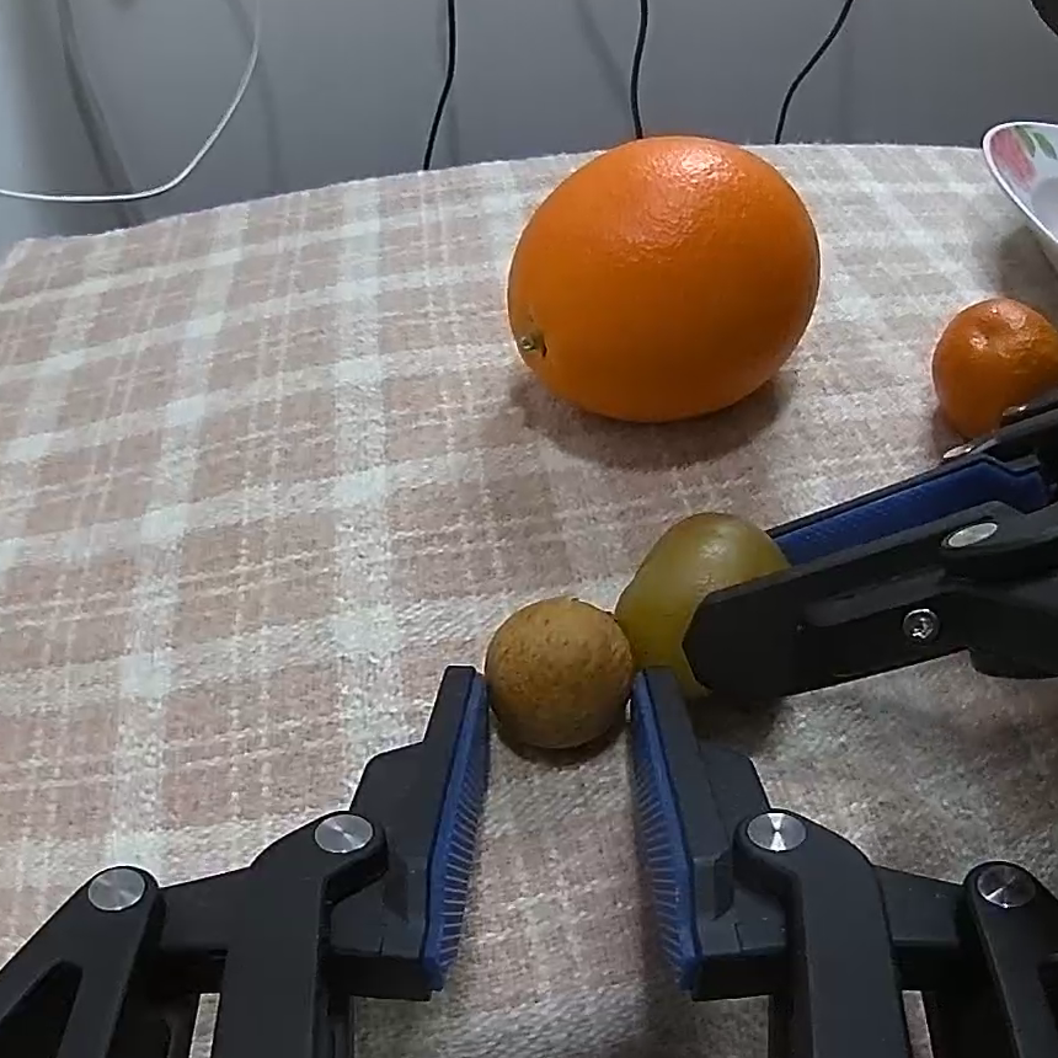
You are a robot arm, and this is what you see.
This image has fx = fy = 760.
the small brown fruit width - 2.4 cm
depth reading for the plate - 23.6 cm
nearest pick (the checked cloth, the small brown fruit) - the small brown fruit
